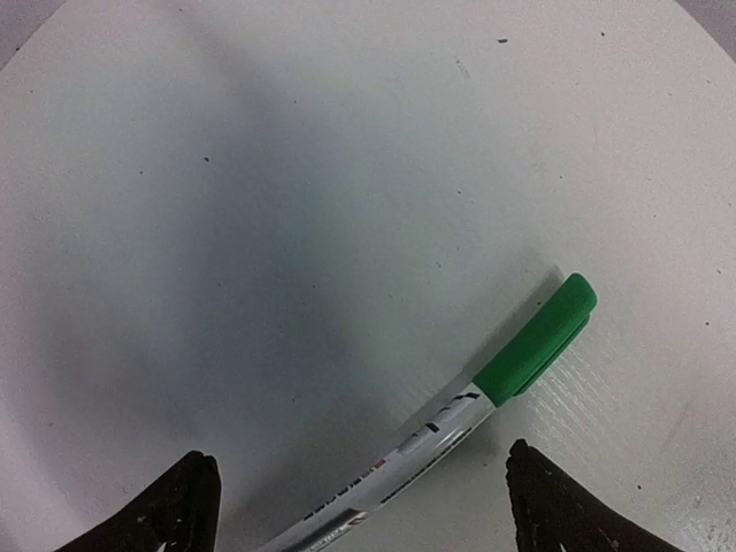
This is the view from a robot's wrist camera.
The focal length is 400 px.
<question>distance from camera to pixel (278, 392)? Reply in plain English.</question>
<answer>The depth is 10.6 centimetres.</answer>
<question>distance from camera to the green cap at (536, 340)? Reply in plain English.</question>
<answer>The depth is 9.6 centimetres.</answer>
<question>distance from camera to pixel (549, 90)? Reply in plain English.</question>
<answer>The depth is 11.4 centimetres.</answer>
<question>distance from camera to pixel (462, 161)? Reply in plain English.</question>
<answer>The depth is 11.2 centimetres.</answer>
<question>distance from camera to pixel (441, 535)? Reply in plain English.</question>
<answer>The depth is 9.7 centimetres.</answer>
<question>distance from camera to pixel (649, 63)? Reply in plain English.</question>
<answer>The depth is 11.4 centimetres.</answer>
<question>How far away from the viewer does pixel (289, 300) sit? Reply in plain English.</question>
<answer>Estimated at 11.0 centimetres.</answer>
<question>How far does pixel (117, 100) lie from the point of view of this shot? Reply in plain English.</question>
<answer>Pixel (117, 100) sits about 12.6 centimetres away.</answer>
